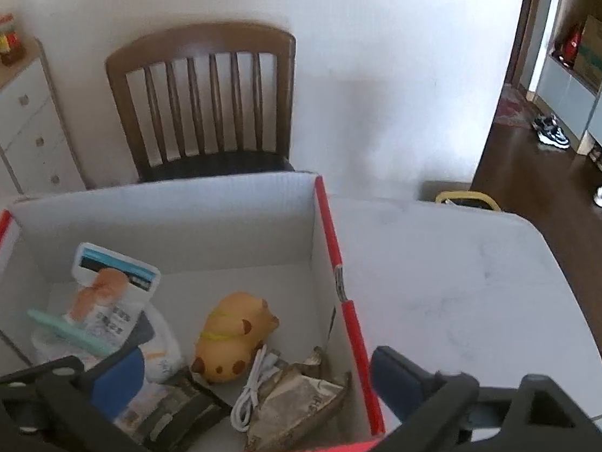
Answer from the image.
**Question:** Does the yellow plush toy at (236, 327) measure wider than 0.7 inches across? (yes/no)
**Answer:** Yes

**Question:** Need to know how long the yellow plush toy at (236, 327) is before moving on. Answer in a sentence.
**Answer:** Measured end to end, the yellow plush toy at (236, 327) is approximately 2.9 inches.

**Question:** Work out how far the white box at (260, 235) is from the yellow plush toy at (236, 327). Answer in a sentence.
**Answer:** Taking depth into account, the white box at (260, 235) and the yellow plush toy at (236, 327) are 3.9 inches apart.

